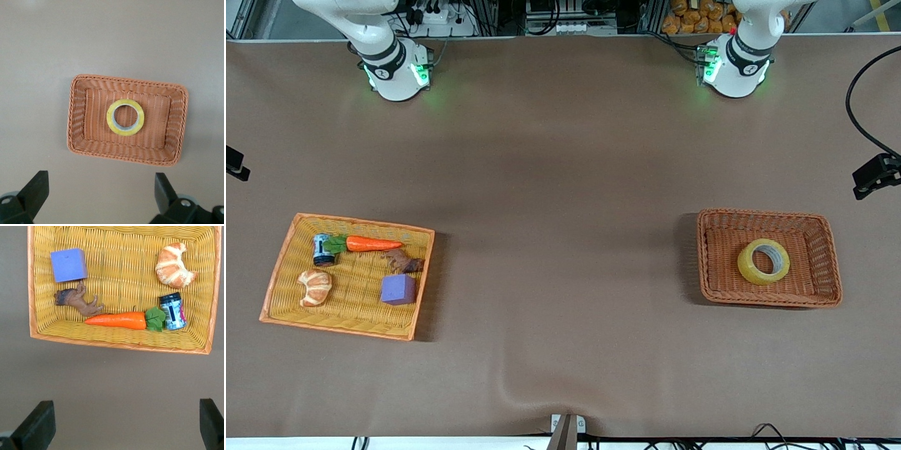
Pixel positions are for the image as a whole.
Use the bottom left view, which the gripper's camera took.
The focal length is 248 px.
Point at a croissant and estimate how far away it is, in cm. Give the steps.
Pixel: (174, 266)
Edge pixels: (164, 247), (182, 287)
Size in the image = √((182 − 164)² + (287 − 247)²) = 44 px
Real size ≈ 9.5 cm
Depth = focal length × real size / size in the image = 248 × 9.5 / 44 = 53.5 cm
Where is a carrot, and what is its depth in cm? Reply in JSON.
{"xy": [120, 320], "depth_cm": 55.2}
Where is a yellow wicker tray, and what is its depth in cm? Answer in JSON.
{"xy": [124, 346], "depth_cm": 52.5}
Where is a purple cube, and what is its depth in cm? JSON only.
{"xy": [68, 266], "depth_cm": 49.7}
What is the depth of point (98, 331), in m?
0.551
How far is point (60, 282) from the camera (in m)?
0.554
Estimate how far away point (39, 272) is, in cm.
51.2
